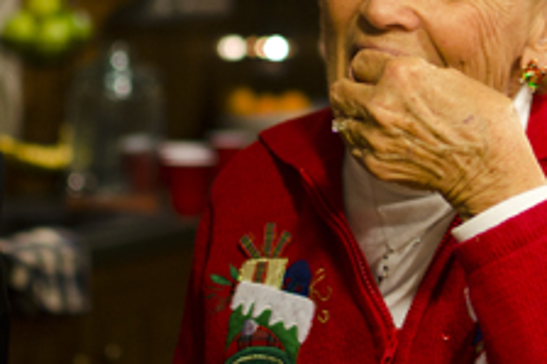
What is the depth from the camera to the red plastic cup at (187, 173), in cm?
355.1
